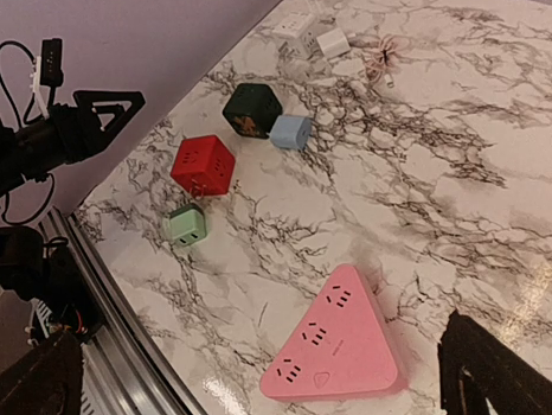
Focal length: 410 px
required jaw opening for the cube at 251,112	7 cm
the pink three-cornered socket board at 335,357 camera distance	32 cm
